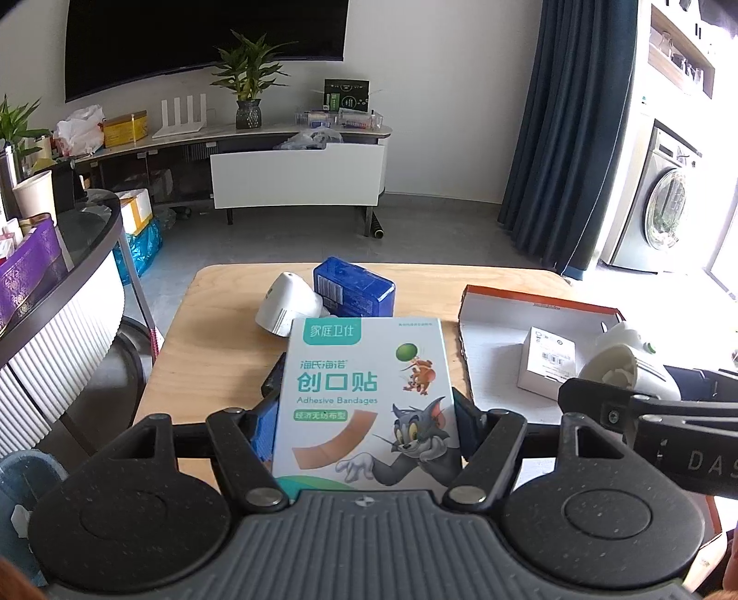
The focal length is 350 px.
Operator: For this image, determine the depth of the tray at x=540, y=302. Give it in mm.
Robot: 373 mm.
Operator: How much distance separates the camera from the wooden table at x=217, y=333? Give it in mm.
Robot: 347 mm.
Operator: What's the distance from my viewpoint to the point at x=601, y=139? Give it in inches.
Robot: 35 in.
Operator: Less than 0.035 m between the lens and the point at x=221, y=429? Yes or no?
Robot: No.
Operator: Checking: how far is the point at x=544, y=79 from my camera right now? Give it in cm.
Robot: 109 cm.
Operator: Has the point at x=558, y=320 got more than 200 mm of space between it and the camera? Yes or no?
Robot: Yes.
